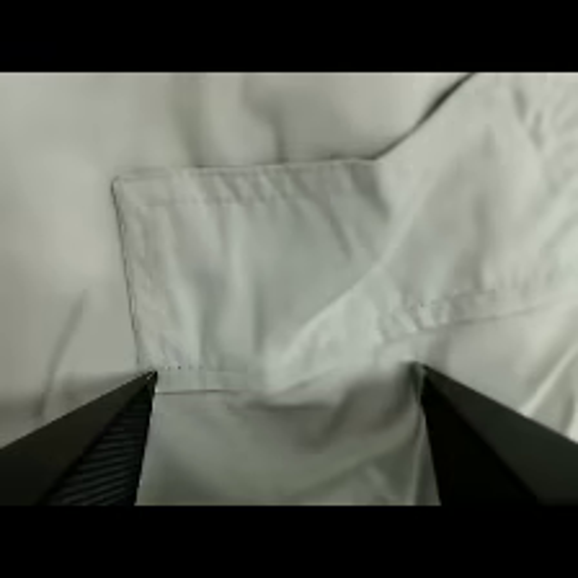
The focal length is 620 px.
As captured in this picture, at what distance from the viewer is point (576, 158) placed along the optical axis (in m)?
0.15

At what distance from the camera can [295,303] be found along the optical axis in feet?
0.47

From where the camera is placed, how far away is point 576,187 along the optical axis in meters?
0.15
